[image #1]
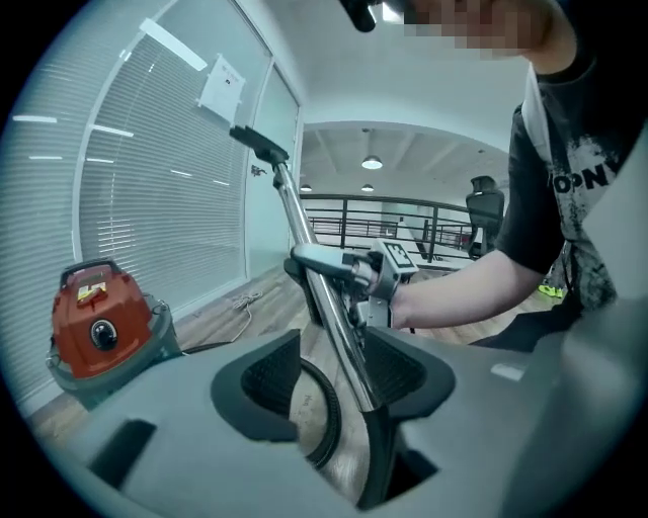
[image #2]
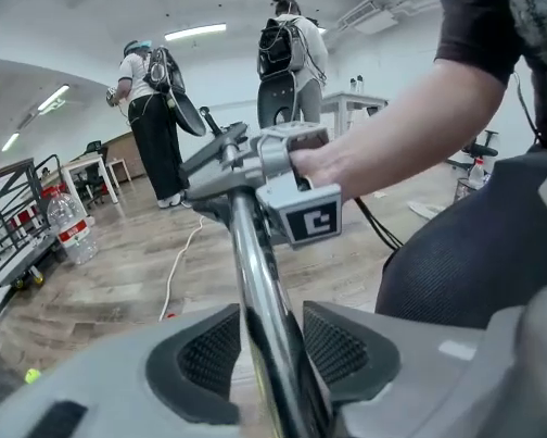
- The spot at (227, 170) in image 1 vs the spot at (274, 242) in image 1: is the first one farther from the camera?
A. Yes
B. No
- B
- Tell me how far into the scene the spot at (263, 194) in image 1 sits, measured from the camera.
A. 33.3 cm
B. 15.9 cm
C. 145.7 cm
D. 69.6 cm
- C
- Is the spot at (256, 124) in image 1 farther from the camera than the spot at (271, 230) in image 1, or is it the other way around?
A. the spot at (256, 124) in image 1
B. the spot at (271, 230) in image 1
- B
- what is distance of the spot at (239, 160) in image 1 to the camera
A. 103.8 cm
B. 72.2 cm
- A
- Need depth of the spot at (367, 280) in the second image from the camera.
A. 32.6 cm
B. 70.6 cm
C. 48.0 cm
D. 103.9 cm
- C
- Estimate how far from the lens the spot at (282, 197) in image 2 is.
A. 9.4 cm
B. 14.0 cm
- B
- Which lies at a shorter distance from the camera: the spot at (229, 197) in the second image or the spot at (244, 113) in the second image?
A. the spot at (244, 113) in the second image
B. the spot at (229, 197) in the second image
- B
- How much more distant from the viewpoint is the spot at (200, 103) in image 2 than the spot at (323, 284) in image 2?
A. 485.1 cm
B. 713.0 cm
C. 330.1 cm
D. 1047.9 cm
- C
